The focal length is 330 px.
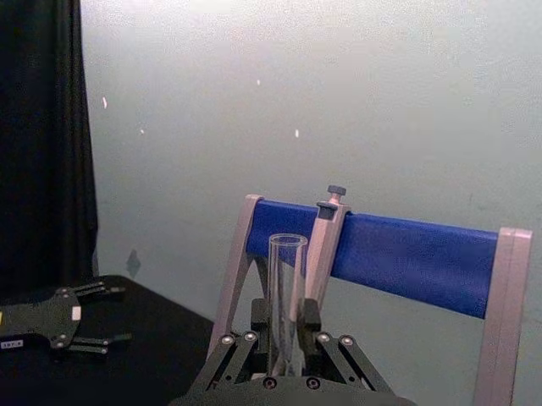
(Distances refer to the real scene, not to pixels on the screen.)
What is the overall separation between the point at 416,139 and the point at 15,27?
0.955 metres

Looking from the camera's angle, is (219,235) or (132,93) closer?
(219,235)

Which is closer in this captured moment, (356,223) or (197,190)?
(356,223)

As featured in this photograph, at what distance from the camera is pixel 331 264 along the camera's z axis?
0.330 m

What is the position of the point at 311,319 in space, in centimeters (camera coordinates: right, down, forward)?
(1.8, 5.0, 14.4)

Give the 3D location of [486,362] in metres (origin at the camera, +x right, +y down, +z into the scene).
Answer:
(0.159, 0.117, 0.242)

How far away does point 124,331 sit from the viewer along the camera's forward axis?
597 millimetres

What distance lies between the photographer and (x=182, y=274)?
719 mm

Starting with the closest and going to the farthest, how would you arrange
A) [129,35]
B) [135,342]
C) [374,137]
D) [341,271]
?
[341,271], [374,137], [135,342], [129,35]

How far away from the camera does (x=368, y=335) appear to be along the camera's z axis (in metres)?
0.451

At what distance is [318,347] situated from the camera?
13.6cm

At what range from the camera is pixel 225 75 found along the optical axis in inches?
23.25

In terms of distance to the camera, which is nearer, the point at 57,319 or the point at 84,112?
the point at 57,319

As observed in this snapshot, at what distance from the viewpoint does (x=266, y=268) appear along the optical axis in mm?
459

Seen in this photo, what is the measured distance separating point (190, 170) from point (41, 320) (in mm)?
382

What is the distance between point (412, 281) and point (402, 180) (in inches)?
6.31

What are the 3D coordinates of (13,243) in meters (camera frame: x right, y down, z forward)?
(-0.654, 0.102, 0.846)

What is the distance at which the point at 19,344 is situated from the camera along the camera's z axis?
13.30 inches

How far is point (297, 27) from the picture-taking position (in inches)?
19.27

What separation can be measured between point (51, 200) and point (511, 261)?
1.019 meters

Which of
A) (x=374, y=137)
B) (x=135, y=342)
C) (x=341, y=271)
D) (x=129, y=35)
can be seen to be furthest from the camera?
(x=129, y=35)

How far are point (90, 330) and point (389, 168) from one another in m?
0.577

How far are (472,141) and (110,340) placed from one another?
0.450 meters
